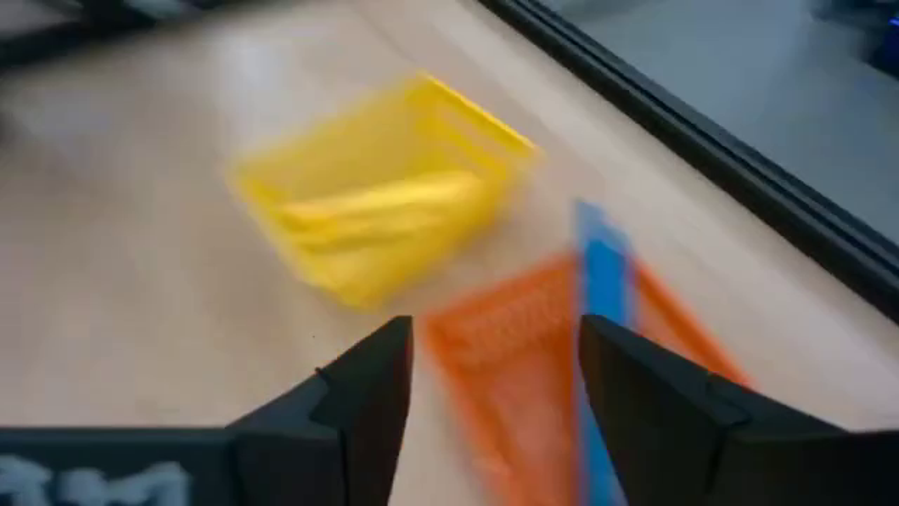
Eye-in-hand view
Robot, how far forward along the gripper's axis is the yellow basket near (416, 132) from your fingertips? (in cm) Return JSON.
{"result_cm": 25.0}
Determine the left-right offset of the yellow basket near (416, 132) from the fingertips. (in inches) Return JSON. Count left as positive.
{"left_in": 1.5}
